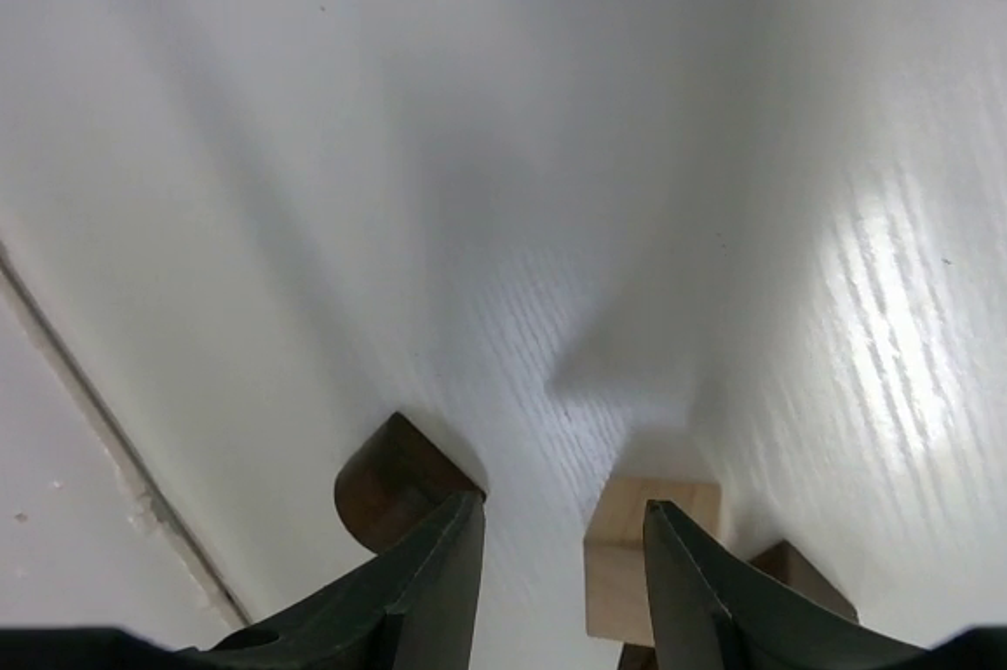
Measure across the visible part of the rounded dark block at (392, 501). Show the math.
Real size ≈ 3.4 cm
Endpoints: (355, 539), (443, 452)
Size in the image = √((443 − 355)² + (539 − 452)²) = 124 px
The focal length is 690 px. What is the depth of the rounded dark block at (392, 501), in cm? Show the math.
Distance from the camera = focal length × real size ÷ size in the image = 690 × 3.4 ÷ 124 = 18.9 cm
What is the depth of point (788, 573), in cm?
16.7
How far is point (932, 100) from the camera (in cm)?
12.8
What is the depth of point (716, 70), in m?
0.135
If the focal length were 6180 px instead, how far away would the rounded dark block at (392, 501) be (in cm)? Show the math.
Distance from the camera = focal length × real size ÷ size in the image = 6180 × 3.4 ÷ 124 = 169.5 cm
